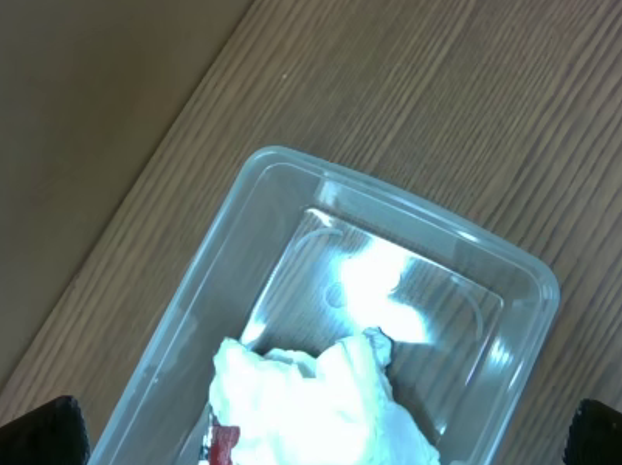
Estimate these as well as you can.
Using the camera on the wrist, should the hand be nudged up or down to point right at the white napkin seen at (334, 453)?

down

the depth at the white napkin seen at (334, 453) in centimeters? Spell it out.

thirty-one centimetres

